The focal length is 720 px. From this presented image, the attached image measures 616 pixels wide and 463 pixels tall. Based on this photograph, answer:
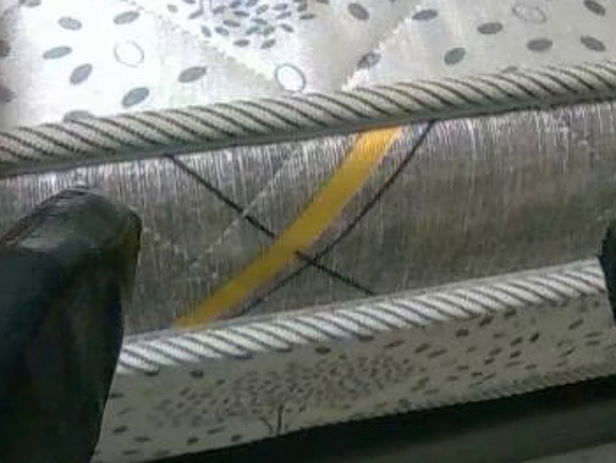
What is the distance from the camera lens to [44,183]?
0.630ft

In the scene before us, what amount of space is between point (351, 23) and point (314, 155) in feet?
0.169

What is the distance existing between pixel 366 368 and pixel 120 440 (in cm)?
10.8

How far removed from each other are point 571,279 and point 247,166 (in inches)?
4.90

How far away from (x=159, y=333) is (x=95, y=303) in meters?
0.152

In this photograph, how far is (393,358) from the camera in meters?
0.285

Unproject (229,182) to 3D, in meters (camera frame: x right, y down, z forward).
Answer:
(-0.022, -0.014, 0.202)

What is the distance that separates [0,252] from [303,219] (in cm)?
14.1

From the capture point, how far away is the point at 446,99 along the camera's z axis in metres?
0.211

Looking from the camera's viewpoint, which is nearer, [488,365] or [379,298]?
[379,298]

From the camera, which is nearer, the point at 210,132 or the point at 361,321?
the point at 210,132

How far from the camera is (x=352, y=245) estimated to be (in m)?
0.219

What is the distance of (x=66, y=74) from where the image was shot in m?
0.207

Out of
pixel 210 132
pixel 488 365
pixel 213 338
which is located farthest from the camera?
pixel 488 365

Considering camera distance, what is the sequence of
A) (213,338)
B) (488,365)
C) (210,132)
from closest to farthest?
1. (210,132)
2. (213,338)
3. (488,365)

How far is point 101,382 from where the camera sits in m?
0.088

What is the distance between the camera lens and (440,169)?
213 millimetres

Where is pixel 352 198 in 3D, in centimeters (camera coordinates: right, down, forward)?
(1.3, -1.0, 21.0)

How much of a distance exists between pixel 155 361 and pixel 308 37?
0.379ft

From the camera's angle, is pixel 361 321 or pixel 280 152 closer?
pixel 280 152

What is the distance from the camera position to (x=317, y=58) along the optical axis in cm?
21.8

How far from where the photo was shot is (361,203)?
0.693 feet

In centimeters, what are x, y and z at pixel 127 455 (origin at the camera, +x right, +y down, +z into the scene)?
(-8.0, 9.9, 32.6)
